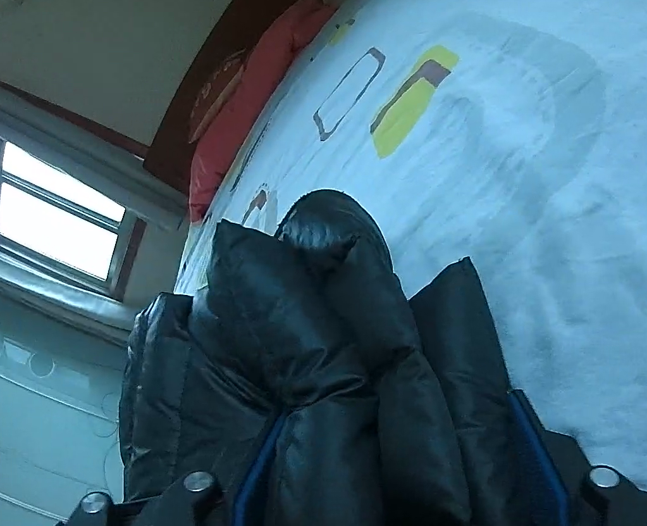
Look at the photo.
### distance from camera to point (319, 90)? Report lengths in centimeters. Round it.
50

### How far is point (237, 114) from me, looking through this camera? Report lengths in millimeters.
1147

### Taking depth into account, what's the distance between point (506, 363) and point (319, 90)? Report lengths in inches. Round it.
19

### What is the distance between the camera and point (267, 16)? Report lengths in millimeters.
1310

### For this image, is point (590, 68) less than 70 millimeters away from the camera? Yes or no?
no

